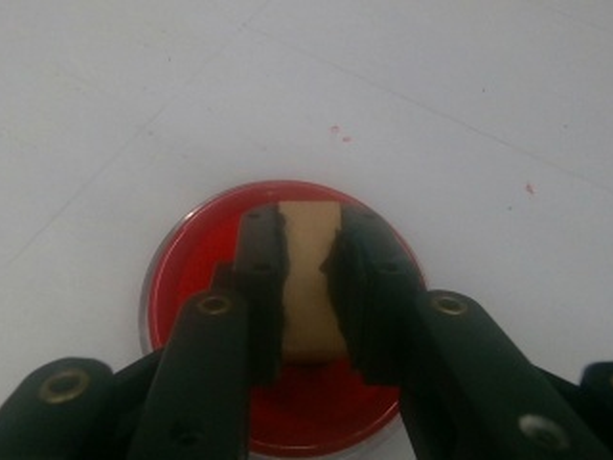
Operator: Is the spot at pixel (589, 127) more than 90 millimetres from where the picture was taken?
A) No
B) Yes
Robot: B
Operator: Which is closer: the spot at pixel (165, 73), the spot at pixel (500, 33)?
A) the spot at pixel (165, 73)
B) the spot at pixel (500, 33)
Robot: A
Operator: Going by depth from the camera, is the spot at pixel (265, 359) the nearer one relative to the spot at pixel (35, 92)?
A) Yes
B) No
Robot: A
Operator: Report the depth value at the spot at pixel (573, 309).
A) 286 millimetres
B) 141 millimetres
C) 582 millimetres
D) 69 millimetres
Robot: B
